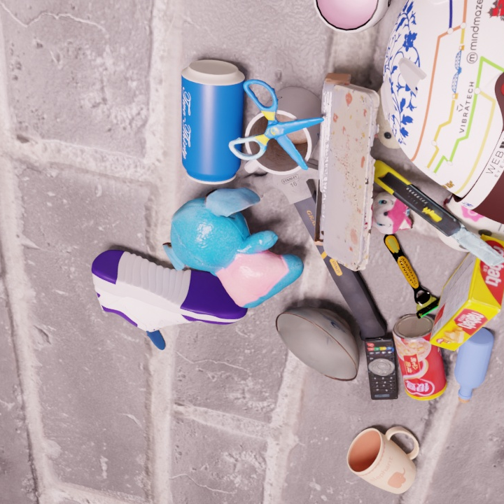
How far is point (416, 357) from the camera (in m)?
0.95
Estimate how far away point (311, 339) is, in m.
0.96
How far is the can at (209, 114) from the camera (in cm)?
84.0
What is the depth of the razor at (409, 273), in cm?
93.8
